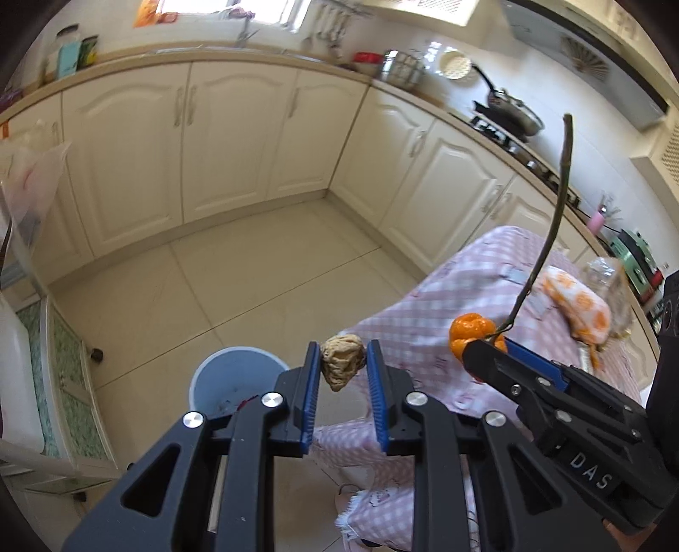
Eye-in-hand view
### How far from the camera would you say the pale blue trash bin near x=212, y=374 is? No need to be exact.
520 millimetres

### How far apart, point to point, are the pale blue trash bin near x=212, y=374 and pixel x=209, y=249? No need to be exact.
654 millimetres

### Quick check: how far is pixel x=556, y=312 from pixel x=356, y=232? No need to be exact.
1227 millimetres

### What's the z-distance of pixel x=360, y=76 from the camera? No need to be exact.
924 millimetres

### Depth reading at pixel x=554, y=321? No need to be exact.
226 millimetres

